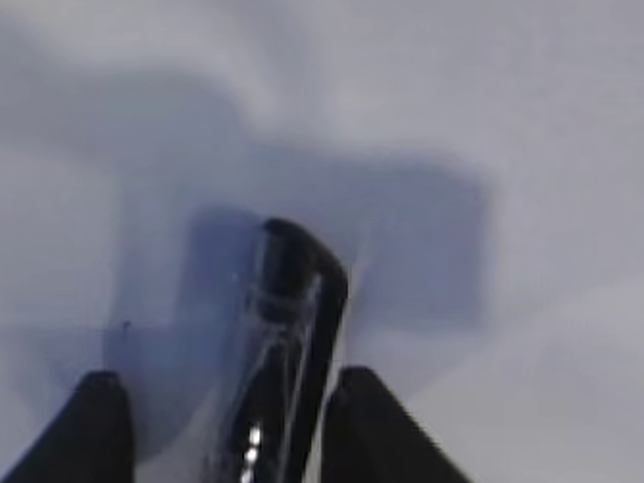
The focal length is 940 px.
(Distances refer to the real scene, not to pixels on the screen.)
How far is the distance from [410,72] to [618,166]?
1.24 inches

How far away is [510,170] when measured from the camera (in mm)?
125

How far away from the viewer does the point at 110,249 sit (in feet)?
0.386

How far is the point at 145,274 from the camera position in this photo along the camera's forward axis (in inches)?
4.71

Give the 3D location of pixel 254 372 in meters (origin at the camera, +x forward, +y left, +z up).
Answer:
(0.121, 0.009, -0.017)

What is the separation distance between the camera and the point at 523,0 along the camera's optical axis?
11.8 cm

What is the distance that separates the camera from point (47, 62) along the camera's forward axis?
0.356ft

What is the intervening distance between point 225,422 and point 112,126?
0.136ft

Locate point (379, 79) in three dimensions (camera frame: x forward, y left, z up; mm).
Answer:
(118, -7, 20)

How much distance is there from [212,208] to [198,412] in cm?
2.9

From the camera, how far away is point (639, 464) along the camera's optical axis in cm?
14.5

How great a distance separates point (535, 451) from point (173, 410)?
2.06 inches

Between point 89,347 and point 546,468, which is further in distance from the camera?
point 546,468

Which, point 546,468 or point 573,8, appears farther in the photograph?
point 546,468

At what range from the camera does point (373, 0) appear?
11.4 centimetres

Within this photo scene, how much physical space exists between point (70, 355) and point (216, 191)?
0.029m

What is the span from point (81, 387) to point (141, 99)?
35mm

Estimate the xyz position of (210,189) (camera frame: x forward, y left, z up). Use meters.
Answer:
(0.118, 0.014, 0.007)

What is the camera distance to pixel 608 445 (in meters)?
0.143

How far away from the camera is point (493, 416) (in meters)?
0.137
